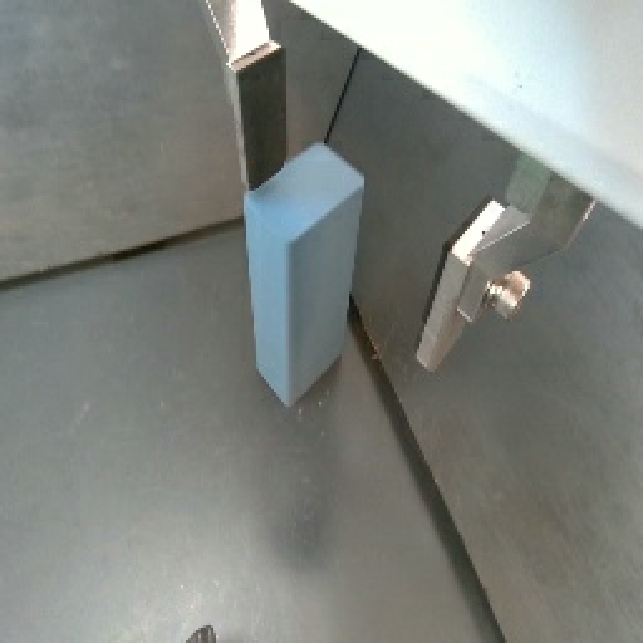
> Please identify which of the spot at pixel (94, 566) and the spot at pixel (51, 111) is nearest the camera.
The spot at pixel (94, 566).
> Length of the straight line joining the spot at pixel (212, 212) and the spot at pixel (54, 292) (mm)?
117 millimeters.
> Measured from the camera, is the spot at pixel (372, 162) farther than the spot at pixel (624, 498)?
Yes.
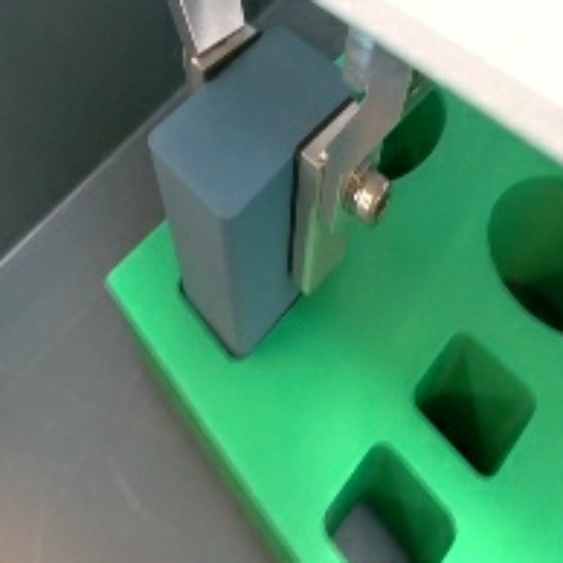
> Please identify which of the spot at pixel (468, 309) and the spot at pixel (33, 94) is nearest the camera.
The spot at pixel (468, 309).
> Length of the straight line joining the spot at pixel (474, 465) and the spot at pixel (494, 488) (mm)?
39 millimeters.
> Measured from the camera, is the spot at pixel (274, 491) farther than the spot at pixel (195, 512)?
No.
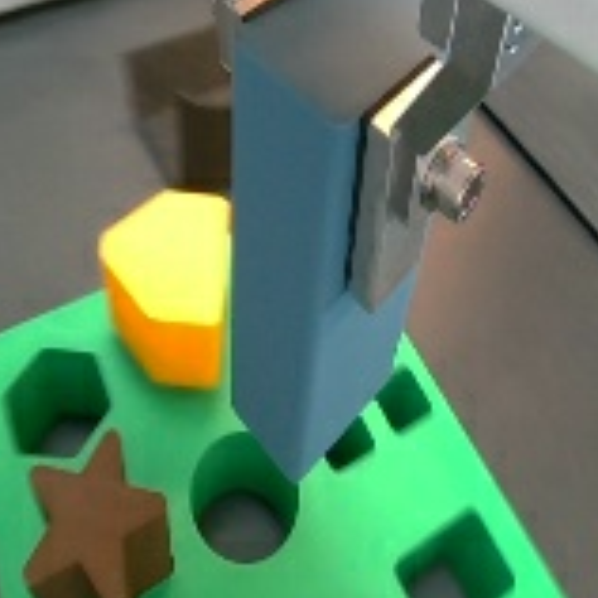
> Please identify which of the spot at pixel (119, 281) and the spot at pixel (187, 96) is nearest the camera.
The spot at pixel (119, 281).
> Length of the straight line joining the spot at pixel (346, 47) and the spot at pixel (490, 236) (mm)?
374 millimeters.
> Measured from the camera, is the spot at pixel (39, 365) farther than the spot at pixel (490, 236)?
No.
